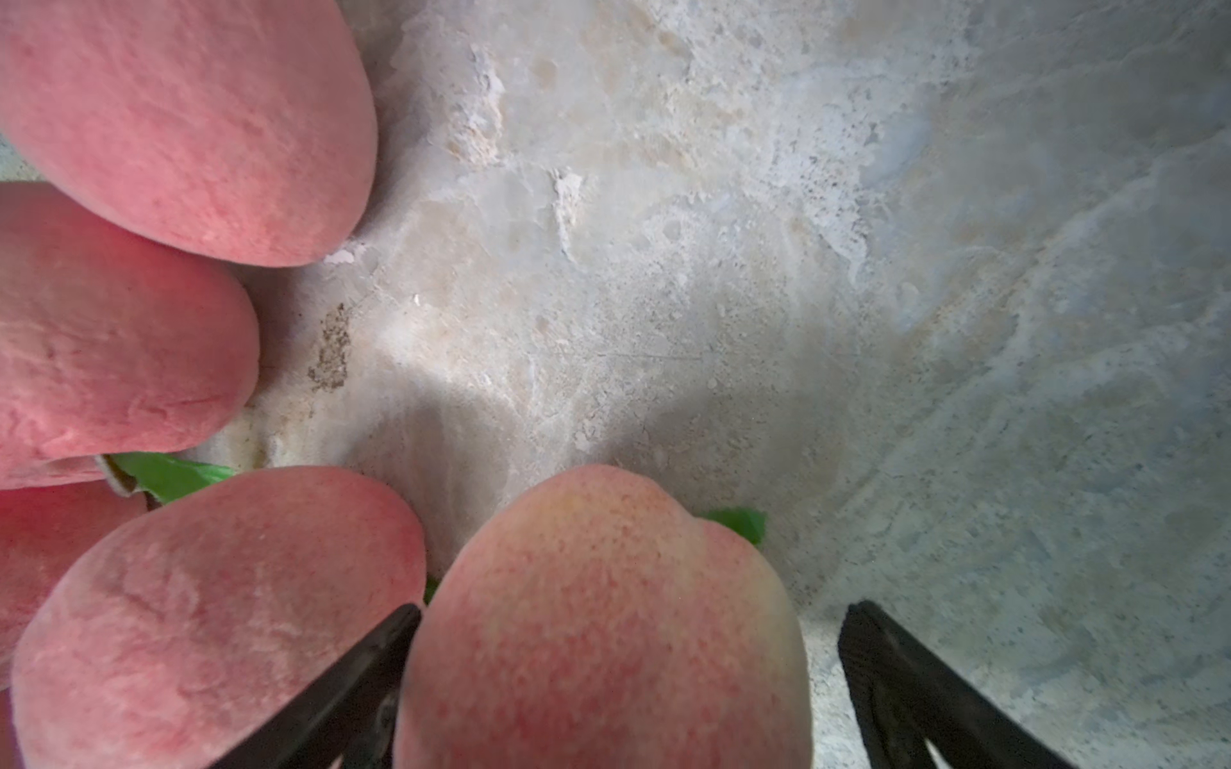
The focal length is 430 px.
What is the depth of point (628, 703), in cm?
6.6
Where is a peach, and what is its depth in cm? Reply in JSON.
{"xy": [609, 642], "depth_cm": 6.9}
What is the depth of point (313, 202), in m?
0.108
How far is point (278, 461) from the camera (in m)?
0.148
